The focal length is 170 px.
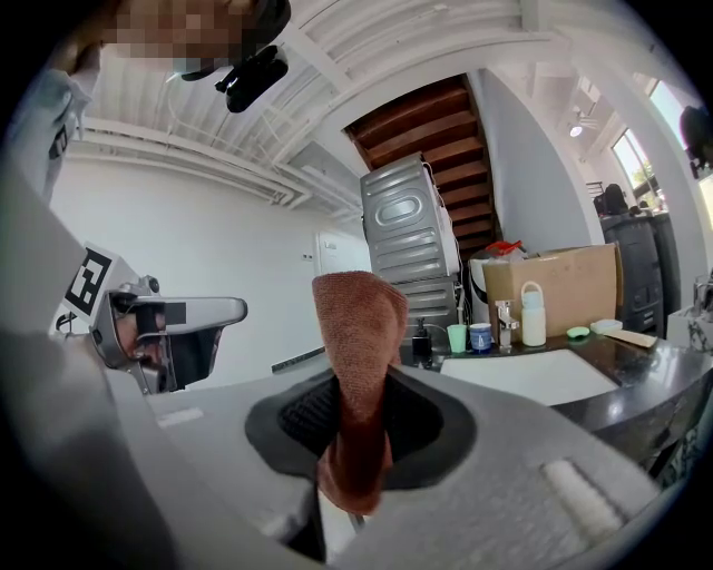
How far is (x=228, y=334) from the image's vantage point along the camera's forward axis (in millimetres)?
1486

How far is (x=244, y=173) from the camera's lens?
149.6 cm

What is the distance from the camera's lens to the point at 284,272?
2.189 meters

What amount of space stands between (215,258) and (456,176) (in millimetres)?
2813

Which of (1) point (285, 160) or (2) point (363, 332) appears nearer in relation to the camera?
(2) point (363, 332)

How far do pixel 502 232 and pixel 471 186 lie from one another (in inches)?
33.79

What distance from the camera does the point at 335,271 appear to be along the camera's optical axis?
301.2cm

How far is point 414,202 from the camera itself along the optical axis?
37.92 inches

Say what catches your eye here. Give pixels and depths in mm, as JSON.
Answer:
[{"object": "small dark pump bottle", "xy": [421, 341], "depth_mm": 612}, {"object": "cloth", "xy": [354, 324], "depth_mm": 92}]

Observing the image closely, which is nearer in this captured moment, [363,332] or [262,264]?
[363,332]

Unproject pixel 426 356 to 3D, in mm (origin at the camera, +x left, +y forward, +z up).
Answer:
(-250, 585, -287)

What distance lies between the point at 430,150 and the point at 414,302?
168.1 cm

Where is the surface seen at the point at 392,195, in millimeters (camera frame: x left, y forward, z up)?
(-215, 1041, 576)

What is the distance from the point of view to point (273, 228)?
6.949 ft

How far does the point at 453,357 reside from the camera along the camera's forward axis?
1.705ft

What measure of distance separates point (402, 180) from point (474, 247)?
6.744 ft

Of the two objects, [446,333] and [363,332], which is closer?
[363,332]

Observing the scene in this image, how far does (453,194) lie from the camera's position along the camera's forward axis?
70.79 inches
